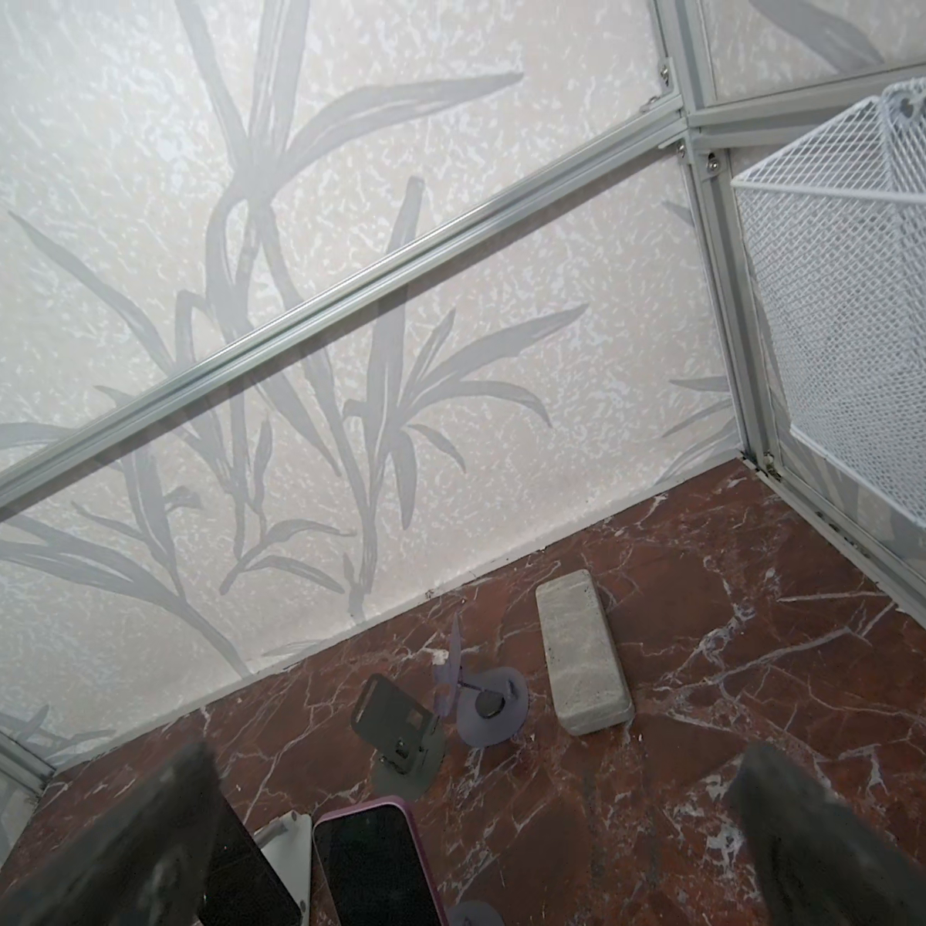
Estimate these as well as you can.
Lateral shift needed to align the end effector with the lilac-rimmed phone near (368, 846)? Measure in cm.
6.9 centimetres to the left
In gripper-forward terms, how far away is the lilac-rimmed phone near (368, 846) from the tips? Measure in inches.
5.3 inches
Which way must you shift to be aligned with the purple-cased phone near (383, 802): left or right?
left
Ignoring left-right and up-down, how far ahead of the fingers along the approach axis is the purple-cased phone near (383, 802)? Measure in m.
0.148 metres
